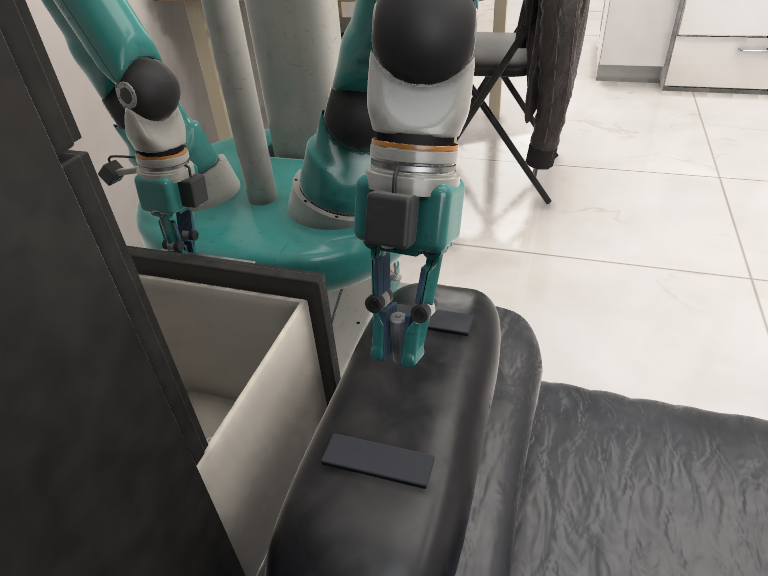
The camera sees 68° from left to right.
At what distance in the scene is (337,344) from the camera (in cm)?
114.6

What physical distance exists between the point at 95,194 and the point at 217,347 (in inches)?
19.51

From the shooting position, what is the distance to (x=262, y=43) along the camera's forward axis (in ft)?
3.287

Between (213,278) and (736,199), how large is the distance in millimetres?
1849

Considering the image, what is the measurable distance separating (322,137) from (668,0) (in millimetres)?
2389

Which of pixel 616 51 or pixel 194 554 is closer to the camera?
pixel 194 554

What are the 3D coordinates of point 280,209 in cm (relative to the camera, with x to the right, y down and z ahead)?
(-17.5, -13.3, 95.4)

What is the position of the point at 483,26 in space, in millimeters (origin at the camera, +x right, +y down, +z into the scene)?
(672, -1766, 3816)

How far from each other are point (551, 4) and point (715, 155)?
3.646ft

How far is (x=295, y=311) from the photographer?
681 mm

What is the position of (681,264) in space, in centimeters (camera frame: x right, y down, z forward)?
(86.2, -6.8, 163.8)

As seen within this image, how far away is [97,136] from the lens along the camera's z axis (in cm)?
142.8

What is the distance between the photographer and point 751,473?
69.6 centimetres

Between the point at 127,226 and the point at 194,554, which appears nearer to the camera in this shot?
the point at 194,554

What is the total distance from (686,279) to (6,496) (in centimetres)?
166.3

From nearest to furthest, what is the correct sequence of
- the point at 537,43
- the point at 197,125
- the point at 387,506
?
the point at 387,506 < the point at 197,125 < the point at 537,43

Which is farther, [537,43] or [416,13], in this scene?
[537,43]

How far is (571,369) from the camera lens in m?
1.346

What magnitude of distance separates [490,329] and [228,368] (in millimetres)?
412

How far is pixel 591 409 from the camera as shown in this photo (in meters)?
0.796

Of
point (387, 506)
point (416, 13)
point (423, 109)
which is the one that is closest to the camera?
point (416, 13)

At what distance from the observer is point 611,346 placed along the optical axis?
139.7 centimetres

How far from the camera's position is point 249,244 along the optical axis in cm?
88.7
